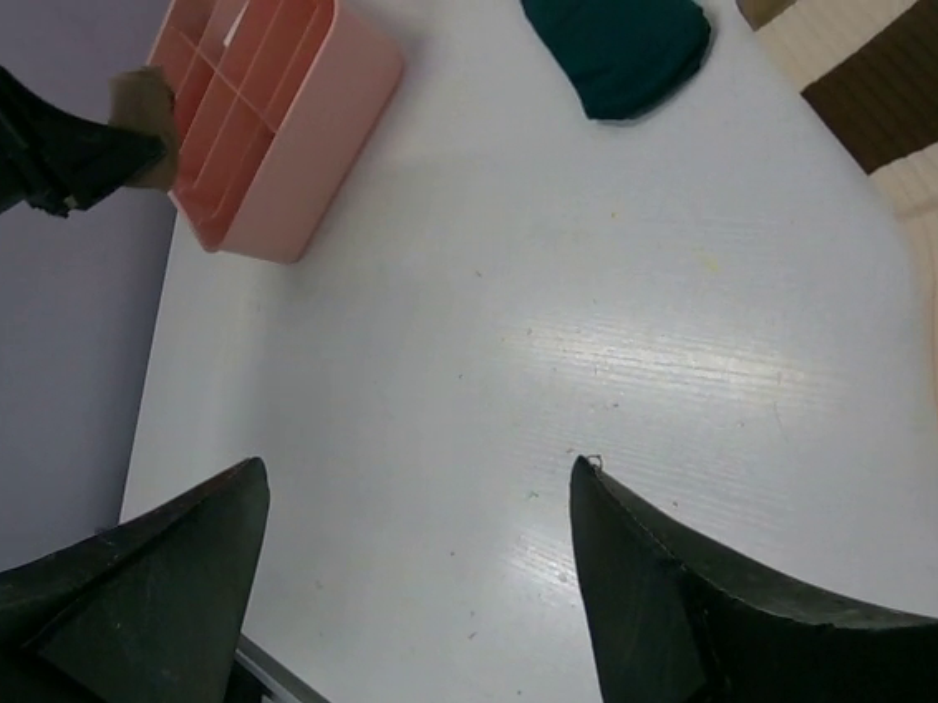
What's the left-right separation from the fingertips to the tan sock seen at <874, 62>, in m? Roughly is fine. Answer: 0.22 metres to the right, more or less.
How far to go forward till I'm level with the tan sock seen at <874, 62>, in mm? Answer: It's 247 millimetres.
